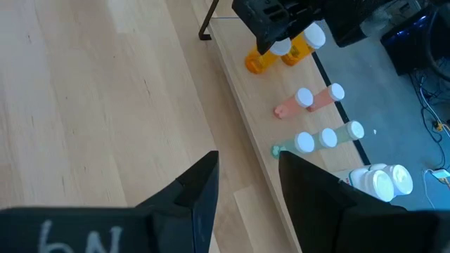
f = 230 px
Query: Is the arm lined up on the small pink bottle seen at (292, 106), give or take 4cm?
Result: No
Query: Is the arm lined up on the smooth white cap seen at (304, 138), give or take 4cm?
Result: No
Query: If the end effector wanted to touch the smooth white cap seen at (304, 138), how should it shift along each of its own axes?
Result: 8.9cm to the right, 5.9cm down, 16.8cm forward
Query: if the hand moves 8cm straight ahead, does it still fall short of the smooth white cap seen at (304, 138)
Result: Yes
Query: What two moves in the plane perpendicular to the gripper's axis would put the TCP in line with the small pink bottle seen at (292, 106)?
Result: 8.8cm to the right, 3.3cm down
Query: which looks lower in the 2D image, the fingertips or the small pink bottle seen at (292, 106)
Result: The fingertips
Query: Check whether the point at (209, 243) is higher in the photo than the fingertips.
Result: No
